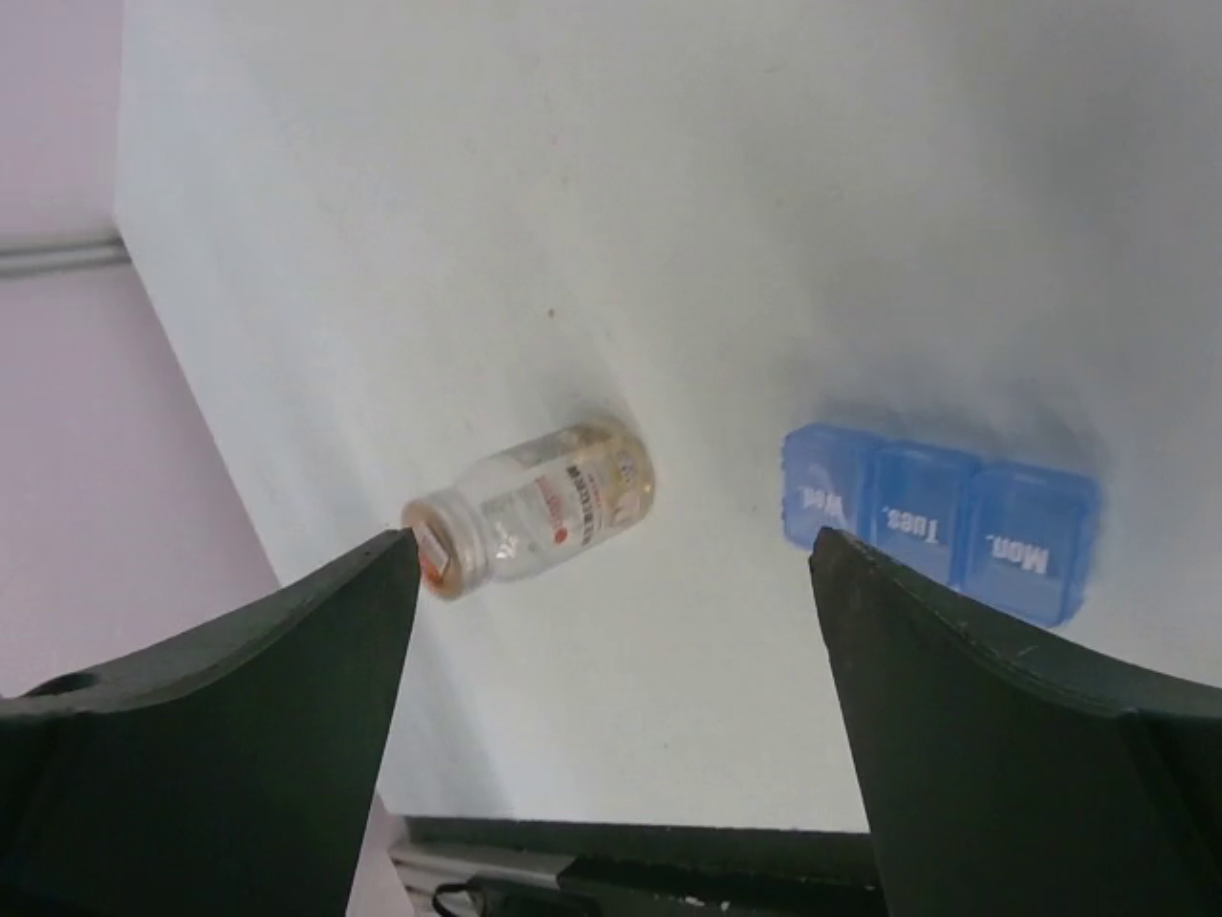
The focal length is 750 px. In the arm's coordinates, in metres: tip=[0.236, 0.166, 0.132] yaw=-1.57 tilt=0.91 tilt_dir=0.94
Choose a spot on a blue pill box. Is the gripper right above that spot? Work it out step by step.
Blue pill box: pixel (1033, 516)
Where the gripper would land: (900, 408)
Offset right in the picture ≈ 0.047 m
Offset up in the picture ≈ -0.012 m
Picture right, in the arm's axes = (cos(yaw), sin(yaw)) = (cos(-1.57), sin(-1.57)) = (0.001, -1.000)
Picture up, in the arm's axes = (-sin(yaw), cos(yaw)) = (1.000, 0.001)
Move = offset right * picture right + offset up * picture up = 0.047 * (0.001, -1.000) + (-0.012) * (1.000, 0.001) = (-0.012, -0.047) m
Target = tip + move = (0.236, 0.166) + (-0.012, -0.047) = (0.224, 0.119) m
Length of the move = sqrt((-0.012)^2 + (-0.047)^2) = 0.049 m
Lined up (within 0.02 m)? 0.049 >= 0.02, so no
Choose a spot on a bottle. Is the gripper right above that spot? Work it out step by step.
Bottle: pixel (548, 497)
Where the gripper would land: (900, 408)
Offset right in the picture ≈ -0.105 m
Offset up in the picture ≈ -0.047 m
Picture right, in the arm's axes = (cos(yaw), sin(yaw)) = (cos(-1.57), sin(-1.57)) = (0.001, -1.000)
Picture up, in the arm's axes = (-sin(yaw), cos(yaw)) = (1.000, 0.001)
Move = offset right * picture right + offset up * picture up = -0.105 * (0.001, -1.000) + (-0.047) * (1.000, 0.001) = (-0.047, 0.105) m
Target = tip + move = (0.236, 0.166) + (-0.047, 0.105) = (0.189, 0.271) m
Length of the move = sqrt((-0.047)^2 + 0.105^2) = 0.115 m
Lined up (within 0.02 m)? 0.115 >= 0.02, so no
